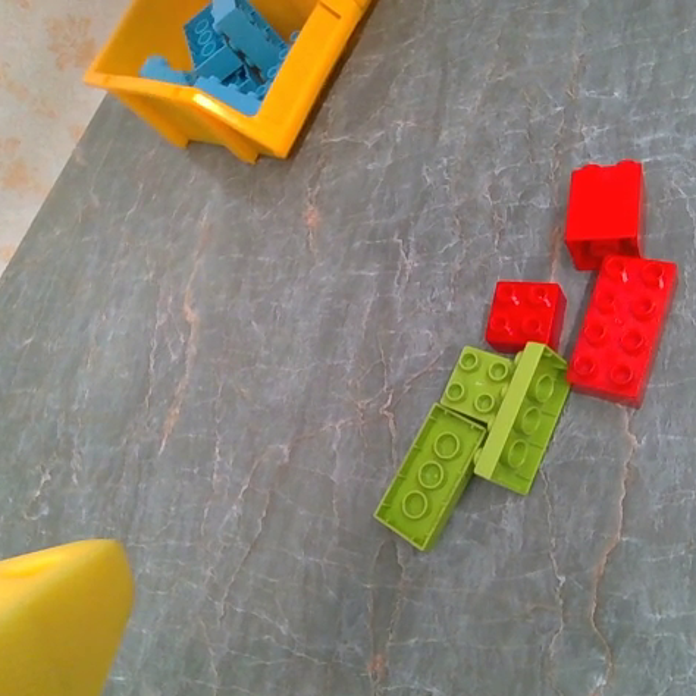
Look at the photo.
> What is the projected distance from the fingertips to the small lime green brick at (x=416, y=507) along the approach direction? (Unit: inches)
5.9 inches from the fingertips.
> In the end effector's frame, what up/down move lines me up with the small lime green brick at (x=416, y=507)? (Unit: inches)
Shift 4.6 inches down.
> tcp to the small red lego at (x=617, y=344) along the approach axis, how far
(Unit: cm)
About 16.0 centimeters, forward only.
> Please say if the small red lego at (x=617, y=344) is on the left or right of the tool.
Right, no doubt.
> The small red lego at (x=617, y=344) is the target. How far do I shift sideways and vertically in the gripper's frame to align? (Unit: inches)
You'd move 3.5 inches right and 1.3 inches down.
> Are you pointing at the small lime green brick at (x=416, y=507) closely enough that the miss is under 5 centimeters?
no
